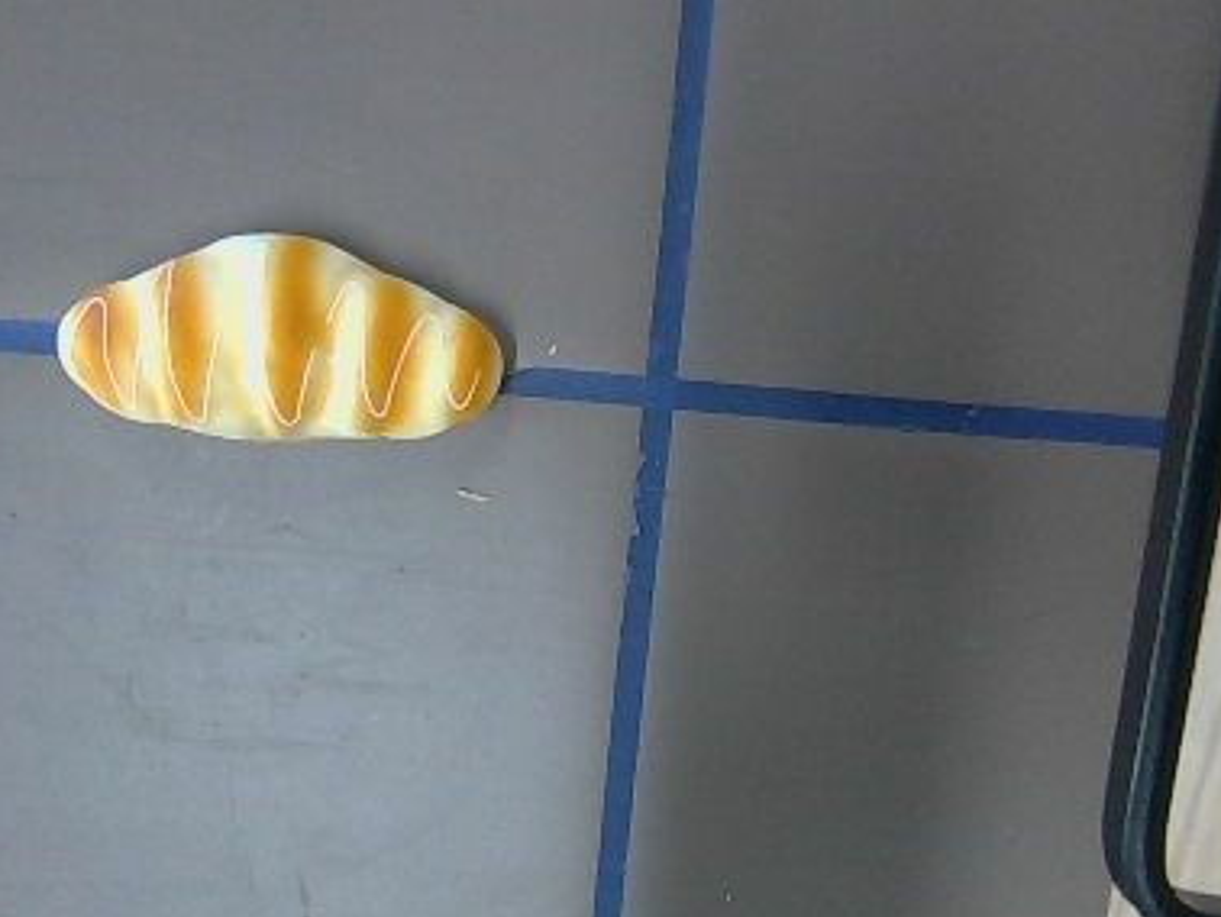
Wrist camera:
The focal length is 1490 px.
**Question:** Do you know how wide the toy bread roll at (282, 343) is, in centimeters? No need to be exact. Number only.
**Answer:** 6

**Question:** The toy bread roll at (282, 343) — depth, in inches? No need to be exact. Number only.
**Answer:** 19

